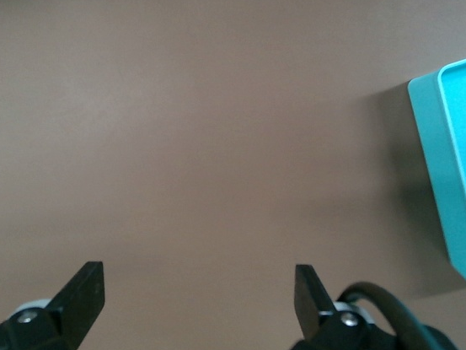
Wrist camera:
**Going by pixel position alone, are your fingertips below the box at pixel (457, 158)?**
Yes.

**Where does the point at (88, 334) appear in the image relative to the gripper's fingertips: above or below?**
Below.

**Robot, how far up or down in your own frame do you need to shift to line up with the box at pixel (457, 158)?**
2.5 cm up.

